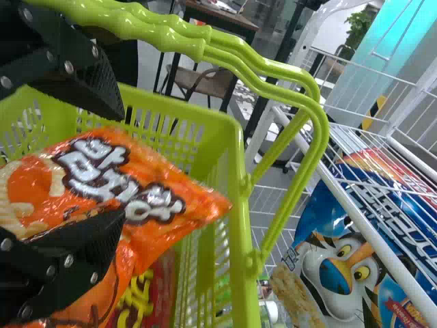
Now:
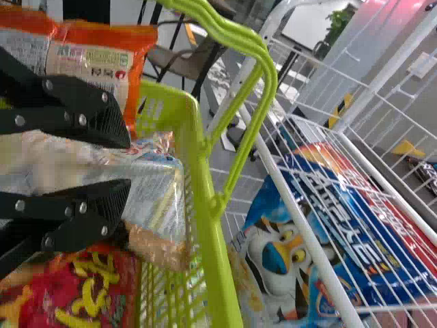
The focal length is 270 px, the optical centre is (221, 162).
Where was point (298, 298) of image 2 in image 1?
[368, 320]
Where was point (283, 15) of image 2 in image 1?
[320, 23]
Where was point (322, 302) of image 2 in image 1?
[397, 325]
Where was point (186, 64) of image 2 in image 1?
[210, 83]
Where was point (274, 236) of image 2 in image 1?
[331, 251]
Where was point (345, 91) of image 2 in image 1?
[378, 93]
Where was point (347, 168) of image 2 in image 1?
[406, 174]
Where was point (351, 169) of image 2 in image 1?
[410, 174]
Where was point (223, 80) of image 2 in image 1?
[247, 94]
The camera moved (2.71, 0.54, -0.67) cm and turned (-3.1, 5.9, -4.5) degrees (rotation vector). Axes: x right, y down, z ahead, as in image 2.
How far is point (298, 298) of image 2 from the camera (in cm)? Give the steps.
Match in image 1: (368, 320)
Lens distortion: small
With the camera's turn undone = (368, 320) rotated by (3.1, -5.9, 4.5) degrees = (319, 303)
Parallax in x = 319 − 298 = 21 px
Pixels from centre = 319 − 221 = 98 px
Depth = (focal length × move right − pixels from centre × move ahead) / parallax = (270 × 2.71 − 98 × (-0.67)) / 21 = (731.7 − (-65.66)) / 21 = 797.36 / 21 = 38.0 cm
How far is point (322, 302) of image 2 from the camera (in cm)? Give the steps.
Match in image 1: (397, 325)
Lens distortion: small
With the camera's turn undone = (397, 325) rotated by (3.1, -5.9, 4.5) degrees = (344, 308)
Parallax in x = 344 − 322 = 22 px
Pixels from centre = 344 − 221 = 123 px
Depth = (focal length × move right − pixels from centre × move ahead) / parallax = (270 × 2.71 − 123 × (-0.67)) / 22 = (731.7 − (-82.41)) / 22 = 814.11 / 22 = 37.0 cm
